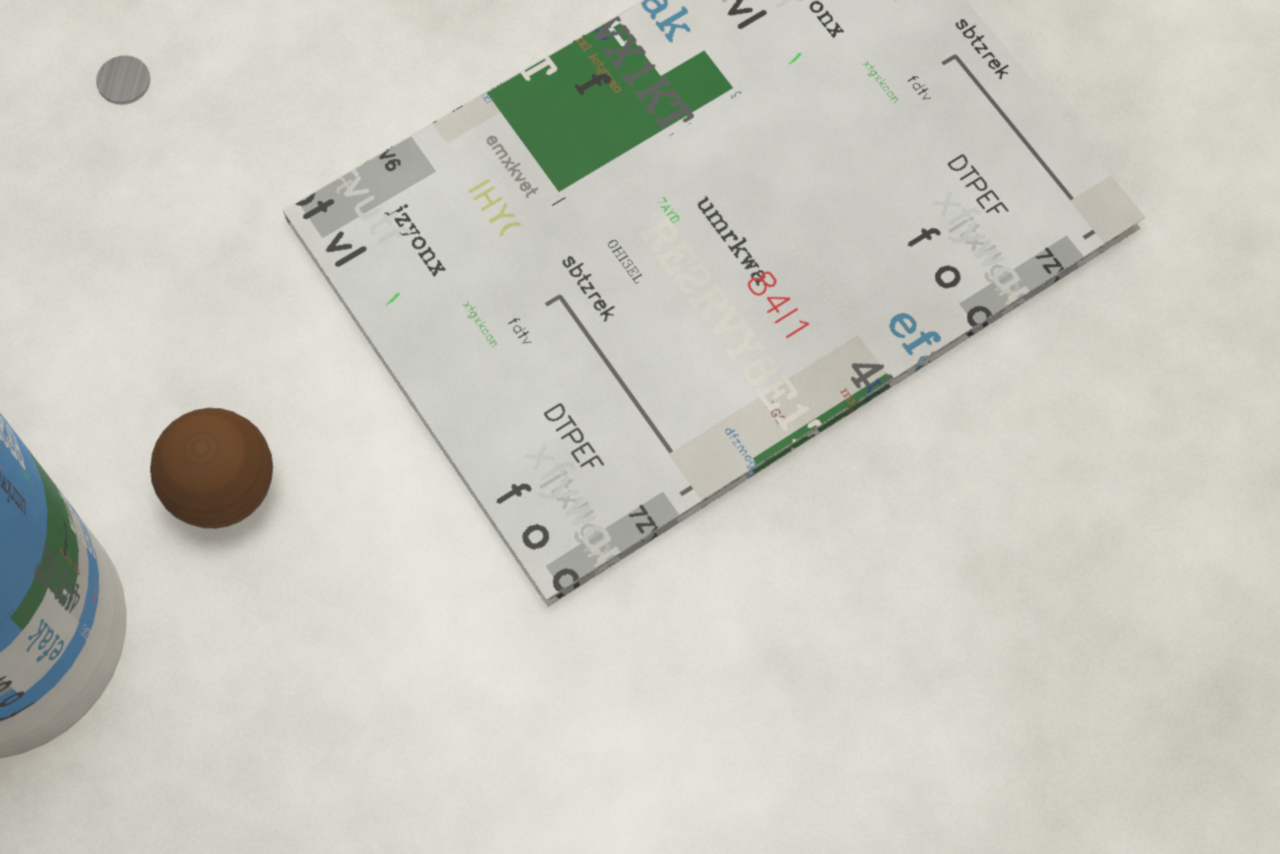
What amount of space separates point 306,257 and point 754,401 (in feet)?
0.55

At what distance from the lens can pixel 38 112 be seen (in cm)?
79.9

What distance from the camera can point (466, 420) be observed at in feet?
2.45

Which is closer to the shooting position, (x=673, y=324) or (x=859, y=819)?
(x=859, y=819)

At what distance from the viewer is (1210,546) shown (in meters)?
0.74

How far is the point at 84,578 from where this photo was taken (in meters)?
0.68

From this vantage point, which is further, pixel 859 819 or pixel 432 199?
pixel 432 199

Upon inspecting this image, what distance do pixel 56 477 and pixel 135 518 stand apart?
31 mm

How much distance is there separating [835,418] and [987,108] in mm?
128

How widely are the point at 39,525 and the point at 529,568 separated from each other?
0.17 meters

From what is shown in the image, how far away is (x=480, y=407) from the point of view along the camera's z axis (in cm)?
74.9

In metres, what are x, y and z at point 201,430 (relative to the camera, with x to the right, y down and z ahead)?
(-0.141, 0.001, 0.715)

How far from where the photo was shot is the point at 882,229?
2.533ft

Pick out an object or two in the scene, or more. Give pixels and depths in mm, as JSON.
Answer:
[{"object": "coin", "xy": [123, 80], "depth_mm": 801}]

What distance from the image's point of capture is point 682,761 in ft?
2.35

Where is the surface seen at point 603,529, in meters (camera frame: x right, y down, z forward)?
(-0.012, 0.034, 0.734)

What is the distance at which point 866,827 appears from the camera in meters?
0.71
